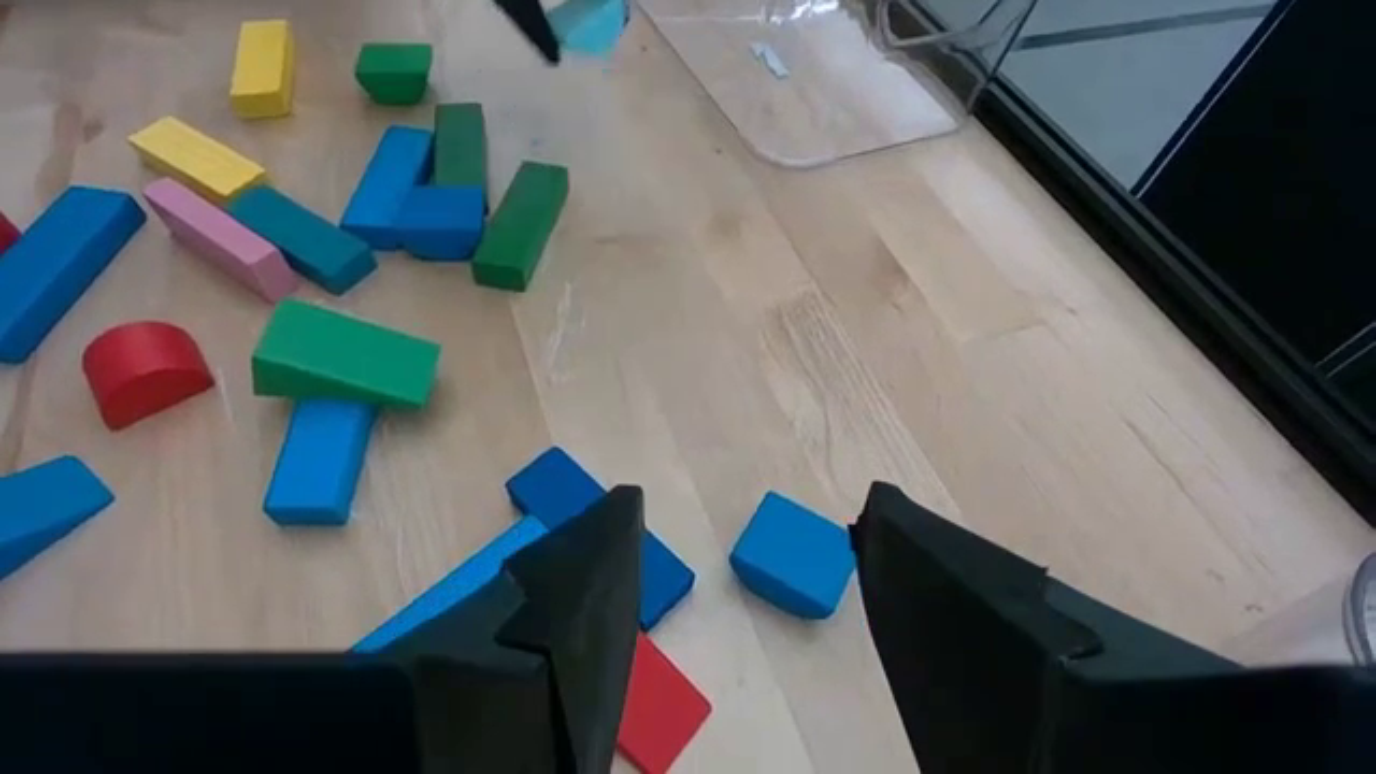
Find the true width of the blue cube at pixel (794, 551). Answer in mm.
39
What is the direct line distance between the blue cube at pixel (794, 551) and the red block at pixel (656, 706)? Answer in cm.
6.6
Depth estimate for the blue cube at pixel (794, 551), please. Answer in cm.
23.6
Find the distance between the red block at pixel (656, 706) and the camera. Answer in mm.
215
